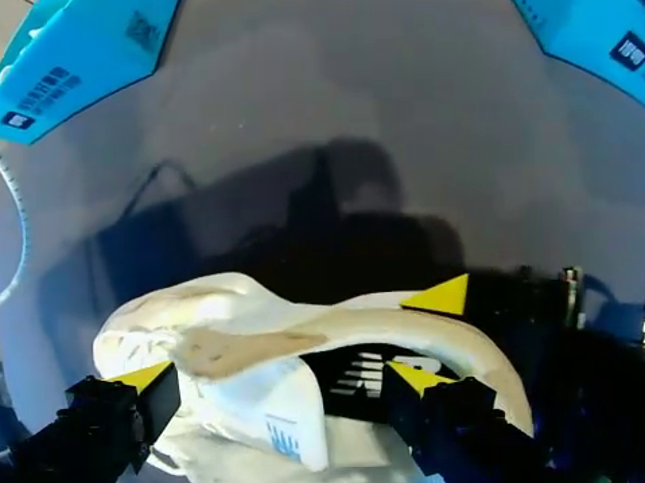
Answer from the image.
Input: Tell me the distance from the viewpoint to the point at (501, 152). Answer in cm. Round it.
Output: 18cm.
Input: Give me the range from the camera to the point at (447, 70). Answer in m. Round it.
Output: 0.18m.
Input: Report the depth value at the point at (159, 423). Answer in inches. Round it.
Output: 3in.
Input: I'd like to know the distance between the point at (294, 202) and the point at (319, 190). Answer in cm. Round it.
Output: 2cm.
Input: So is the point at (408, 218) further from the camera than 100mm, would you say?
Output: Yes.
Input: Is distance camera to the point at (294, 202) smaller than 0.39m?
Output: Yes.
